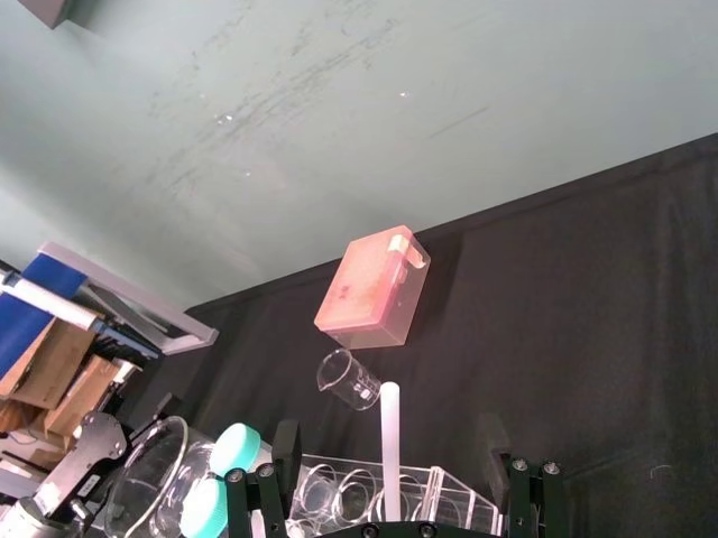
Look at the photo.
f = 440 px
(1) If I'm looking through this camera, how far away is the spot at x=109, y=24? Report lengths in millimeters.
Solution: 755 millimeters
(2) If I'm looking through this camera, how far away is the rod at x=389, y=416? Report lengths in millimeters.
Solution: 164 millimeters
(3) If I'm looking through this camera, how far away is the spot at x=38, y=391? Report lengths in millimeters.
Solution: 1625 millimeters
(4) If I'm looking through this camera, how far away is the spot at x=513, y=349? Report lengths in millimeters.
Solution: 346 millimeters
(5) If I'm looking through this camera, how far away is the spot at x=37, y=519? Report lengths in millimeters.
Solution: 408 millimeters
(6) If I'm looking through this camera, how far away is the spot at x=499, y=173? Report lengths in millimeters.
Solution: 770 millimeters
